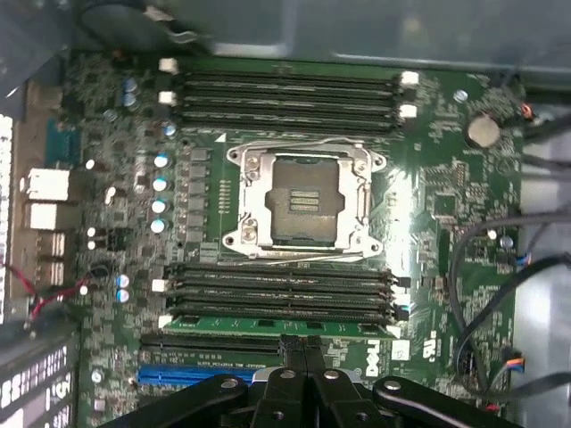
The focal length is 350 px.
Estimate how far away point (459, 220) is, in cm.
23.2
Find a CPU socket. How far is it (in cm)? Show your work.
Position in the image: (304, 202)
Endpoints: (239, 196), (369, 201)
Size in pixels = sqrt((369 - 239)^2 + (201 - 196)^2) = 130 px
Physical size: about 8.4 cm
Depth = focal length * physical size / size in pixels = 350 * 8.4 / 130 = 22.6 cm
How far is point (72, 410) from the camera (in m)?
0.227
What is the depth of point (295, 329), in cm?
21.0
